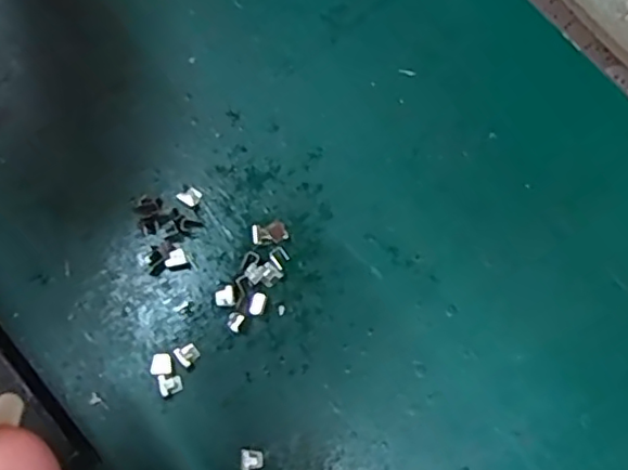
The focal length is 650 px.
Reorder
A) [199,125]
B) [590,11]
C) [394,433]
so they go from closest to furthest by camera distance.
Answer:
[394,433], [199,125], [590,11]

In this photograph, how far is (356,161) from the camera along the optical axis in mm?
183

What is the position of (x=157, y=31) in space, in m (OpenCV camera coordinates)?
(-0.046, -0.060, 0.192)

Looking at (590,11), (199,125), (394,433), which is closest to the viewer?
(394,433)

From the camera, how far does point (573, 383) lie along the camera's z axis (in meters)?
0.17

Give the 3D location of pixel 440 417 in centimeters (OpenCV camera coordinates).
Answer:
(3.2, 4.6, 16.5)

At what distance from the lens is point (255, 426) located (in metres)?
0.16

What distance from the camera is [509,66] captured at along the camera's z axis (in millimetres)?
191

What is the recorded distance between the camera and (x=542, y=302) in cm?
17.3

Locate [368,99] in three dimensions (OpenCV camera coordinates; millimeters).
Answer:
(16, -39, 188)

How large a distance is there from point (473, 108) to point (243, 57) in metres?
0.07

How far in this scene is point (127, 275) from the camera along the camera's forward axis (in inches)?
6.76

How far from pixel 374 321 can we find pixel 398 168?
4.4cm

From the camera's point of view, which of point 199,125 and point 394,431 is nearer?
point 394,431

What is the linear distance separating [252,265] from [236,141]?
3.7cm

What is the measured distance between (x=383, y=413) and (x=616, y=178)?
0.09 metres

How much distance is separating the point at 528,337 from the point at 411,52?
3.45 inches

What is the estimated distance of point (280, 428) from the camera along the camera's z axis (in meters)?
0.16

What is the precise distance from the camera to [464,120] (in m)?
0.19

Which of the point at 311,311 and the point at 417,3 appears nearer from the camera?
the point at 311,311

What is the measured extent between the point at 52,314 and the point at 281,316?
0.06 meters

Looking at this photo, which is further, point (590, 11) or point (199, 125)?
point (590, 11)

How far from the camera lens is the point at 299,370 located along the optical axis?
0.17 metres
